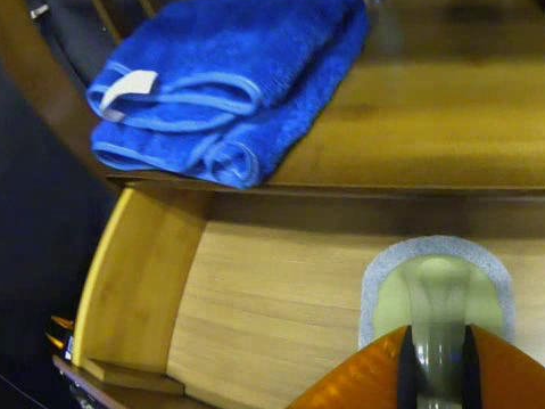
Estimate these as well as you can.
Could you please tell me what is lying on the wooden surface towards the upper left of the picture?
A folded blue towel.
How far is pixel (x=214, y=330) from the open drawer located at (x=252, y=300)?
approx. 5 centimeters
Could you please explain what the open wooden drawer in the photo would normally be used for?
A drawer is normally used for storing things and keeping them tidy.
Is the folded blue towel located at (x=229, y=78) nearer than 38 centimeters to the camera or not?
yes
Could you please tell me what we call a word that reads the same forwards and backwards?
A word that reads the same in both directions is called a palindrome.
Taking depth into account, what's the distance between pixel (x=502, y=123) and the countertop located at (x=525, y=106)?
approx. 2 centimeters
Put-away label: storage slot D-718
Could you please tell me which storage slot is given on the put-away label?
The label gives storage slot D-718.
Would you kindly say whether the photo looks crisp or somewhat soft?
The photo looks somewhat soft and blurry, with little fine detail.
